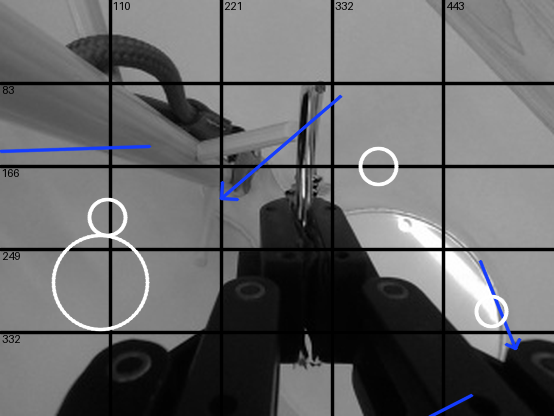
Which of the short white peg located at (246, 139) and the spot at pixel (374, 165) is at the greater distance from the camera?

spot at pixel (374, 165)

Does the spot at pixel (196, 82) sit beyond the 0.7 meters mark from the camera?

no

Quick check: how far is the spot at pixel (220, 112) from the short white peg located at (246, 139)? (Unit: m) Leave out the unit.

0.174

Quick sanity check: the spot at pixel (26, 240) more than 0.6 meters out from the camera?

no

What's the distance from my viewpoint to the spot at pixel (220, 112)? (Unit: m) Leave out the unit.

0.298

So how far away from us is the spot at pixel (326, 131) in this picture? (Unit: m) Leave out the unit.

0.288

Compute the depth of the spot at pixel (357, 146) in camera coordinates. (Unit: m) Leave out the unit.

0.285

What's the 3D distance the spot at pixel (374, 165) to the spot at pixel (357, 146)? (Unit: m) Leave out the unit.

0.019

